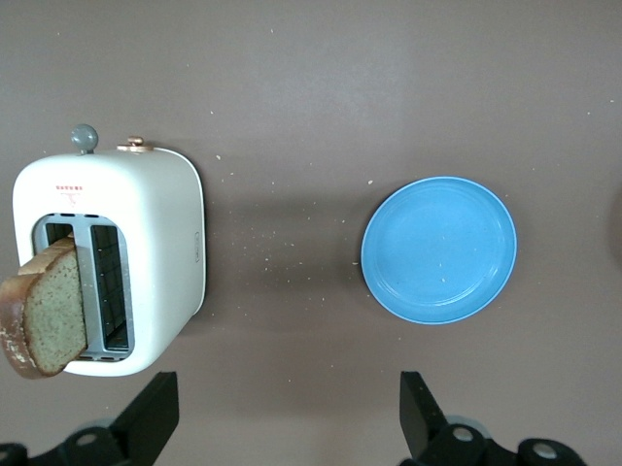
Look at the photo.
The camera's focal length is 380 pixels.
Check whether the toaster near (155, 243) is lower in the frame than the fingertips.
no
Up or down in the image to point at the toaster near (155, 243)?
up
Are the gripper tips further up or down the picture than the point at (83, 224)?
down
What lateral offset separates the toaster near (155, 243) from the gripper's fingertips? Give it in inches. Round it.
left by 6
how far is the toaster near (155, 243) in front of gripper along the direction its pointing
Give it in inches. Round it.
8
